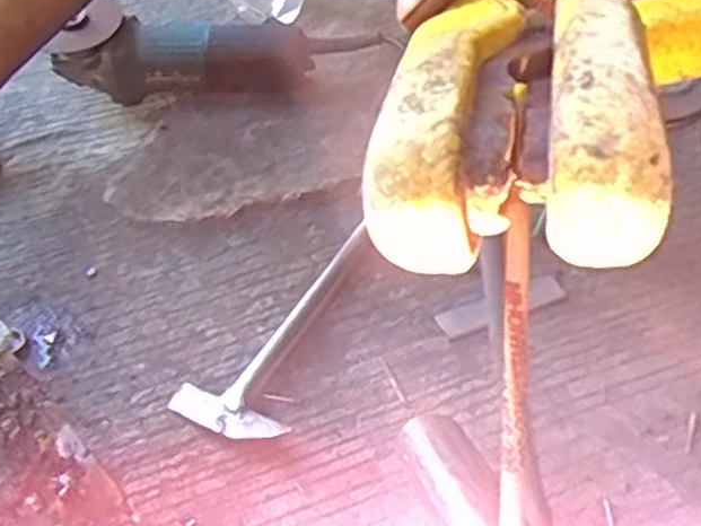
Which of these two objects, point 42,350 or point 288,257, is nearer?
point 42,350

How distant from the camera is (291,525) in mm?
513

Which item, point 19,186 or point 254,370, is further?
point 19,186

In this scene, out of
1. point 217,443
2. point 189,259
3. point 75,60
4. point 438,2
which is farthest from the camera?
point 75,60

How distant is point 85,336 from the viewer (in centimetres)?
59.1

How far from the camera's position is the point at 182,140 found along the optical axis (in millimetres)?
726

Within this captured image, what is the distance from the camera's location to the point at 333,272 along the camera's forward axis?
0.617 meters

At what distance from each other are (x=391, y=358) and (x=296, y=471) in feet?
0.356

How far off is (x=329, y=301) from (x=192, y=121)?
251mm

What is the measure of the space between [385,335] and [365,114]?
24.2cm

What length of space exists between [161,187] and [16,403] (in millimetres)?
464

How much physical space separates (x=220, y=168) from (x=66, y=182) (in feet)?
0.462

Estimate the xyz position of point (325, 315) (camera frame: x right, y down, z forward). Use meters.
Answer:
(-0.020, 0.039, 0.604)

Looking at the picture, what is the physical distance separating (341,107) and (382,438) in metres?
0.335

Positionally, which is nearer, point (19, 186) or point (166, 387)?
point (166, 387)

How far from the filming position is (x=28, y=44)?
0.599 meters

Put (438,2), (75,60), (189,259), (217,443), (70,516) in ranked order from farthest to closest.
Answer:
(75,60), (189,259), (217,443), (70,516), (438,2)

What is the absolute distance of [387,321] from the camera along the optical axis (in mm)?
611

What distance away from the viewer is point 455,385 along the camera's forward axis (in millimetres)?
578

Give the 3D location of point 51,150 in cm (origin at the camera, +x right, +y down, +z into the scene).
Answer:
(-27.9, -10.4, 71.0)

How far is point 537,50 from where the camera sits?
0.504 ft

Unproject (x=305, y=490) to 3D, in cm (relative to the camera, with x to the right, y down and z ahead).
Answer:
(-3.1, 14.6, 52.7)

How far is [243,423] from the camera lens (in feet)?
1.748
